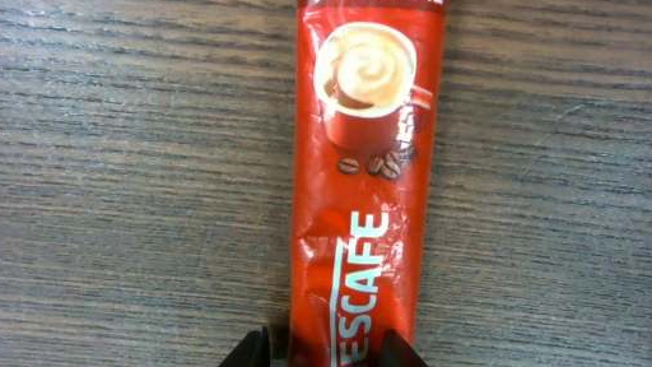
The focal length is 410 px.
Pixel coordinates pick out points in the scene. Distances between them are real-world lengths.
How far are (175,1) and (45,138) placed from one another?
4.2 cm

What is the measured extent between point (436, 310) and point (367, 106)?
0.054 meters

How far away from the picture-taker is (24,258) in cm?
9.6

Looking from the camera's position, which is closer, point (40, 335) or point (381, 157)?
point (381, 157)

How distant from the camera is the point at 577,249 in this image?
0.311 feet

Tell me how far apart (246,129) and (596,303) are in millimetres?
92

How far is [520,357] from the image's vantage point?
0.328ft

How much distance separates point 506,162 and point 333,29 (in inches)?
1.90

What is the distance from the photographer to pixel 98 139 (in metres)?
0.091

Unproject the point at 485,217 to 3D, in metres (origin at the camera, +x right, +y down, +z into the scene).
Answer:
(0.036, 0.008, 0.093)

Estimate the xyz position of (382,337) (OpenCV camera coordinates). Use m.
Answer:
(0.012, 0.032, 0.084)

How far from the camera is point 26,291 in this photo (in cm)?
9.8

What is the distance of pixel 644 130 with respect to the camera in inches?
3.52

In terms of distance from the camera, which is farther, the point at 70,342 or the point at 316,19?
the point at 70,342

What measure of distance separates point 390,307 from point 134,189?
0.062m

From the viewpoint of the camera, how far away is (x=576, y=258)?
3.74 inches

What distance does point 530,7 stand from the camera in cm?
8.5

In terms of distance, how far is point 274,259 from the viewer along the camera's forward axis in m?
0.096

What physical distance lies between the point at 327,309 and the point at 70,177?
6.5 cm

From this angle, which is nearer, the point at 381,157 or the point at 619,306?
the point at 381,157

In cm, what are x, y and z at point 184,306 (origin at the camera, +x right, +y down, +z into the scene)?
(-3.4, 3.0, 9.8)
